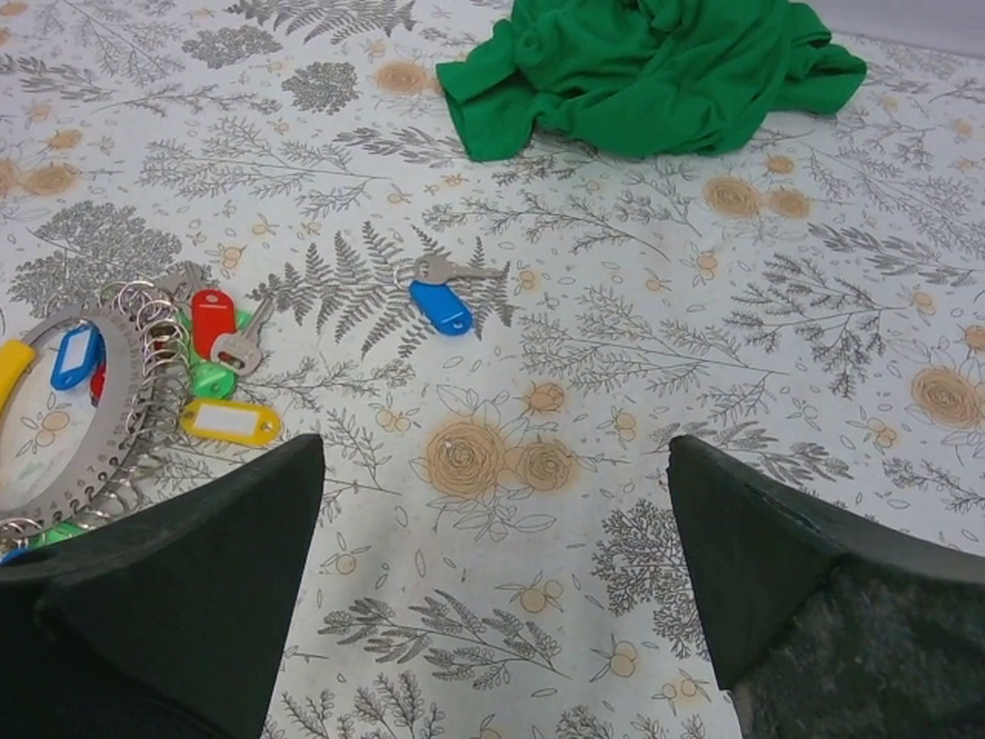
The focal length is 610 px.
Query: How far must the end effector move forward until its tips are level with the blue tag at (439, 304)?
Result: 176 millimeters.
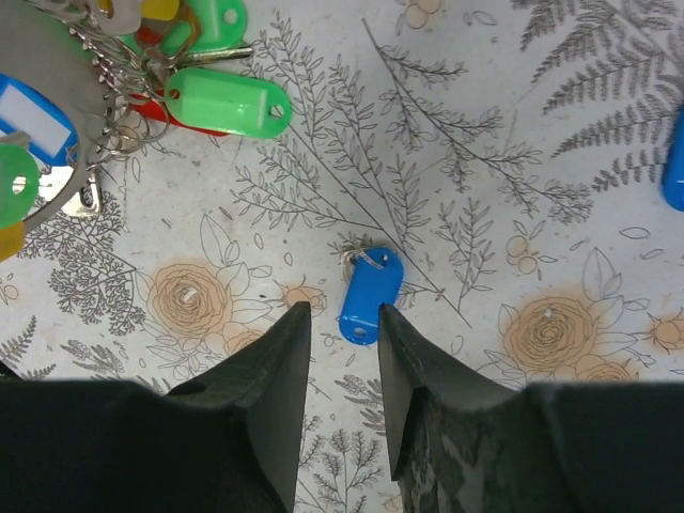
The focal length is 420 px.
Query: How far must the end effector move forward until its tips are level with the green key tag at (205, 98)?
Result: 70 millimeters.
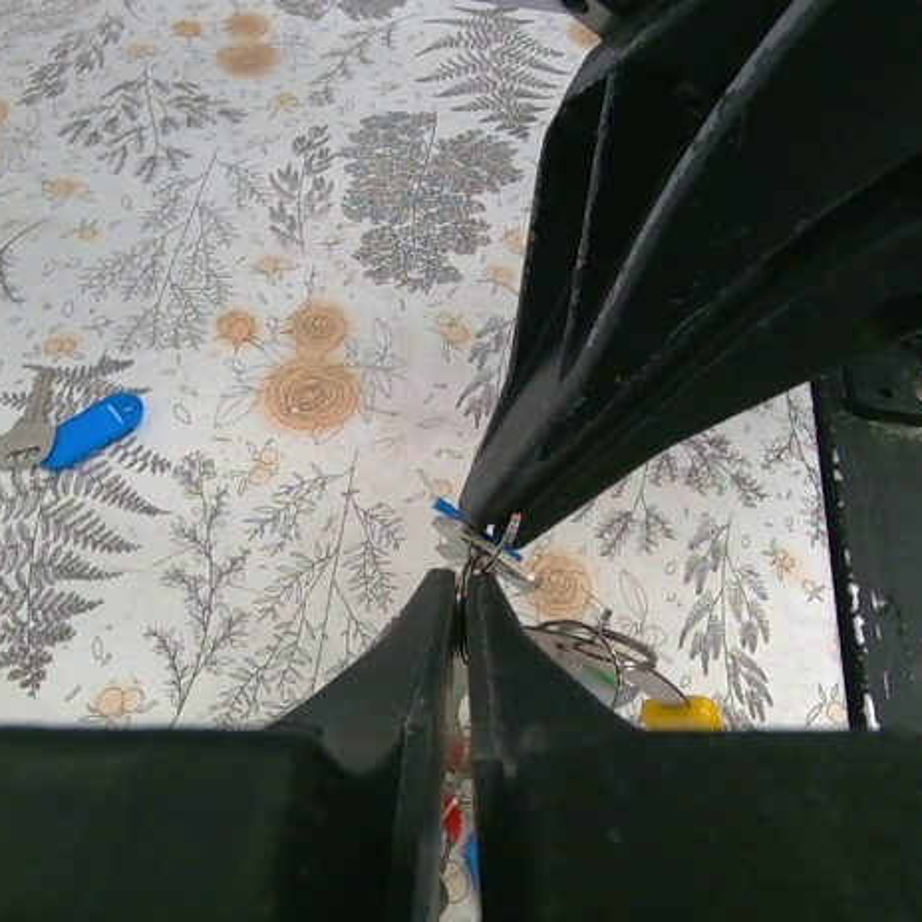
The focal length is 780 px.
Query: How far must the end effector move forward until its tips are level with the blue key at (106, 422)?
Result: 153 millimeters.
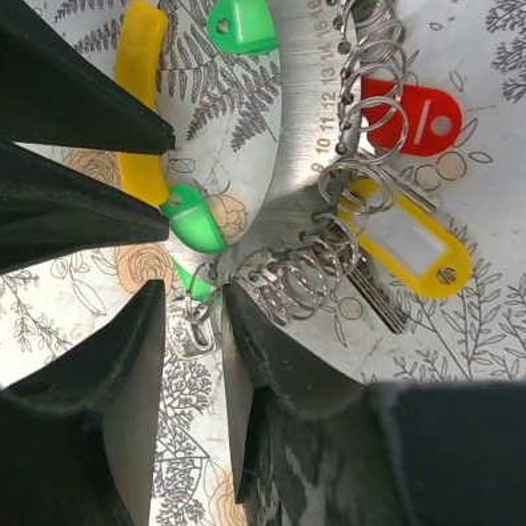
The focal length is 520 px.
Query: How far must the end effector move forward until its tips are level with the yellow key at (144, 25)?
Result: 102 millimeters.
